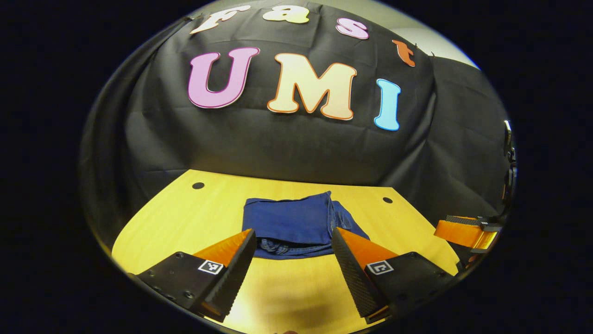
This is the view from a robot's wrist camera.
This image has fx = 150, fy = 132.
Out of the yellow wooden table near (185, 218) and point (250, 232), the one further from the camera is the yellow wooden table near (185, 218).
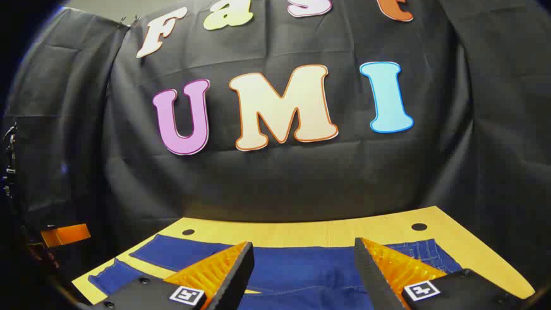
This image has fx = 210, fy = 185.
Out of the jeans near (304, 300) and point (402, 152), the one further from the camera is point (402, 152).
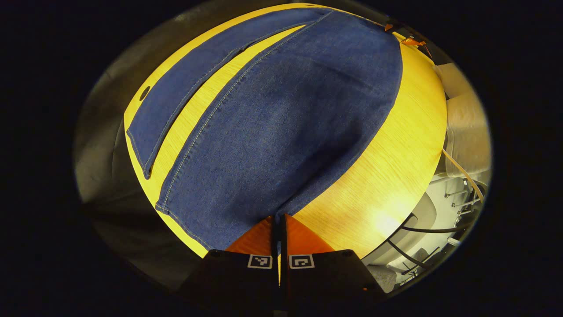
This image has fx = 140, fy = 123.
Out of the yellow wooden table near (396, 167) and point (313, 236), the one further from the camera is the yellow wooden table near (396, 167).
